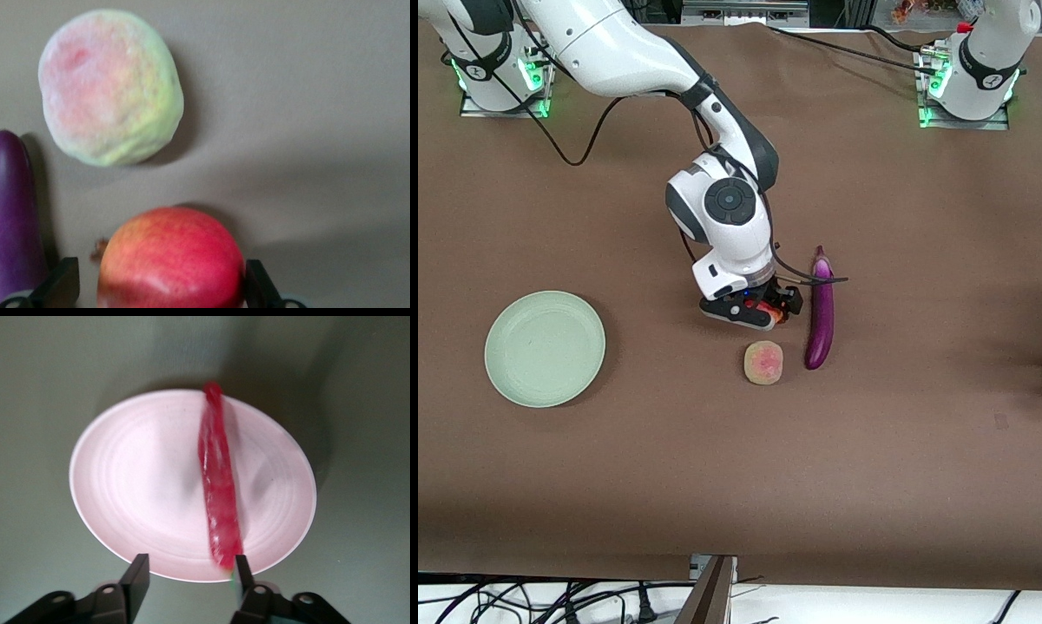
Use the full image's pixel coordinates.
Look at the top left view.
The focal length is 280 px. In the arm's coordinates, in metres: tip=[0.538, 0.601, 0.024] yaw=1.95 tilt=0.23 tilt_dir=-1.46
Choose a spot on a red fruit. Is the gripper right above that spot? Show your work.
Red fruit: at (170, 270)
Where the gripper would land: (164, 265)
Error right in the picture ≈ 0.014 m
Error up in the picture ≈ 0.014 m
Picture right, in the arm's axes = (cos(yaw), sin(yaw)) = (cos(1.95), sin(1.95)) = (-0.370, 0.929)
Picture up, in the arm's axes = (-sin(yaw), cos(yaw)) = (-0.929, -0.370)
Move = error right * picture right + error up * picture up = 0.014 * (-0.370, 0.929) + 0.014 * (-0.929, -0.370) = (-0.018, 0.008) m
New position = tip + move = (0.538, 0.601) + (-0.018, 0.008) = (0.520, 0.609) m
Distance to move = sqrt((-0.018)^2 + 0.008^2) = 0.01970 m
Lined up (within 0.02 m)? 0.01970 < 0.02, so yes
